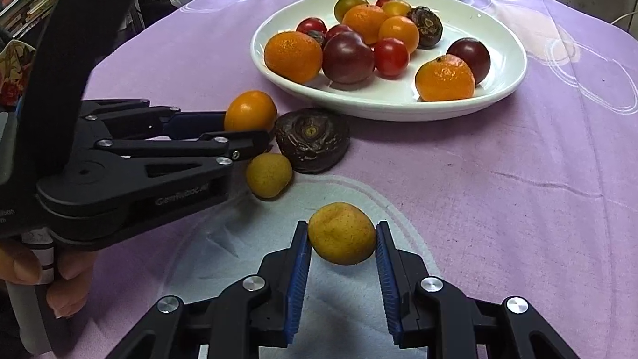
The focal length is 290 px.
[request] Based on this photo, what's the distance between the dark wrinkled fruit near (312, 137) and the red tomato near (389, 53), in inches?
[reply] around 3.9 in
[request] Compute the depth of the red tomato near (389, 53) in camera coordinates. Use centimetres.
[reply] around 21.3 cm
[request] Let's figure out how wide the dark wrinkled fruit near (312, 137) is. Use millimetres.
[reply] around 44 mm
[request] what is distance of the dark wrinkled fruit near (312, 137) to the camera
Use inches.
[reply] around 6.7 in
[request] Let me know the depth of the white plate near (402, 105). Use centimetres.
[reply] around 16.0 cm
